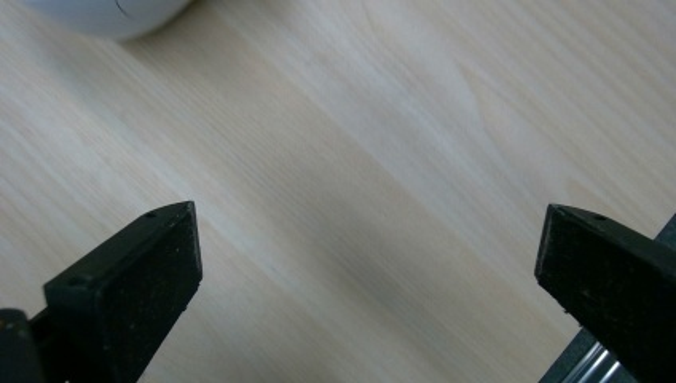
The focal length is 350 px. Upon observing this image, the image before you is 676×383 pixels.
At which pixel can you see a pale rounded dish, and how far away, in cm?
(120, 18), 13.9 cm

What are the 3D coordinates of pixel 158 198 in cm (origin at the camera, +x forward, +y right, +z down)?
(17.4, -9.0, 0.4)

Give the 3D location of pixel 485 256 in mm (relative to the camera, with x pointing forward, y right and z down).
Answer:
(186, 80, 35)

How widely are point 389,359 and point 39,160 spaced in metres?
0.20

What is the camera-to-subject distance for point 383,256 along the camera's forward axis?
18.1 centimetres

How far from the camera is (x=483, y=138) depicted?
18.7cm

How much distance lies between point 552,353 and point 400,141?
0.14m

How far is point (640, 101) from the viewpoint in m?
0.19

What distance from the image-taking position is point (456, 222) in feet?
0.61

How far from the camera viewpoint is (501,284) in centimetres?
18.6

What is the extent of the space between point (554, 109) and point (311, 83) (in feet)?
0.44

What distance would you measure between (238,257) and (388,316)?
0.08 meters

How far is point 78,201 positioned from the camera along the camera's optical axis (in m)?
0.17

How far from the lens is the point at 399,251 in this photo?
0.598 ft

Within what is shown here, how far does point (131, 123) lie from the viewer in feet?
0.57
